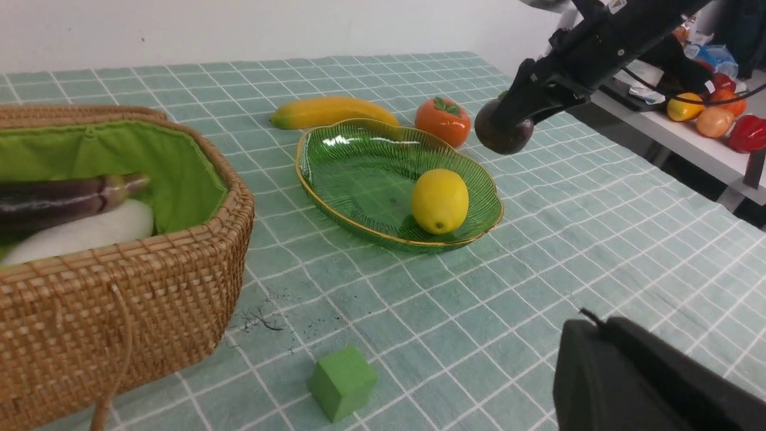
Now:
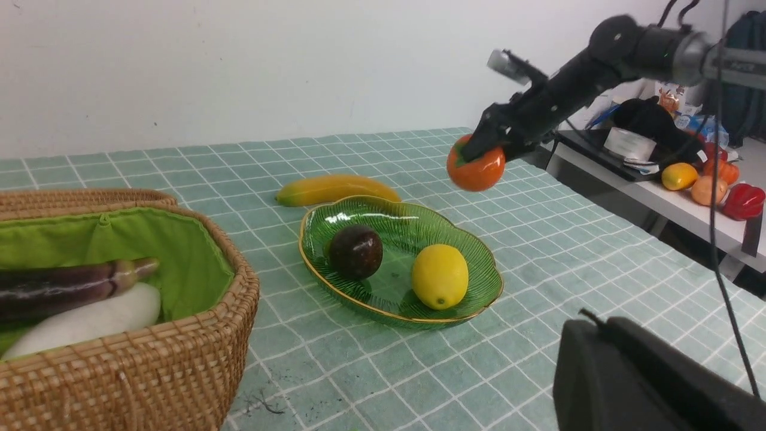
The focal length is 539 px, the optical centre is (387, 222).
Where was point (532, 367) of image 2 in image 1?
[528, 291]
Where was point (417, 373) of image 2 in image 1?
[414, 294]
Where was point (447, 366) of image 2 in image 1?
[444, 289]
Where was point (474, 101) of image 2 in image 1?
[478, 24]
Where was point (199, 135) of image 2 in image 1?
[189, 53]
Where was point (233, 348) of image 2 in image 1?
[229, 264]
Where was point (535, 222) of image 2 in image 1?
[536, 151]
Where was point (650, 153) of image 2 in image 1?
[657, 82]
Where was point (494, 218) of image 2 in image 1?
hidden
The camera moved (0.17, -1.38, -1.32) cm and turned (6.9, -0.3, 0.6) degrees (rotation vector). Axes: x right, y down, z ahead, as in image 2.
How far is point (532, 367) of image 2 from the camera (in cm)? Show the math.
In image 1: (528, 291)
Lens distortion: small
Corrected for the turn = (528, 291) rotated by (-6.9, 0.3, -0.6) degrees = (535, 357)
Shift in y = 357 - 367 = -10 px
Pixels from centre = 357 - 222 = 135 px
Depth = (focal length * move down - pixels from centre * move ahead) / shift = (539 * (-1.38) - 135 * (-1.32)) / (-10) = (-743.82 - (-178.2)) / (-10) = -565.62 / (-10) = 56.6 cm
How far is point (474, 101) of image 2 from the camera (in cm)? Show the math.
In image 1: (478, 24)
Lens distortion: small
Corrected for the turn = (478, 24) rotated by (-6.9, 0.3, -0.6) degrees = (476, 94)
Shift in y = 94 - 101 = -7 px, too small to triangulate
Depth by eye: about 118.9 cm
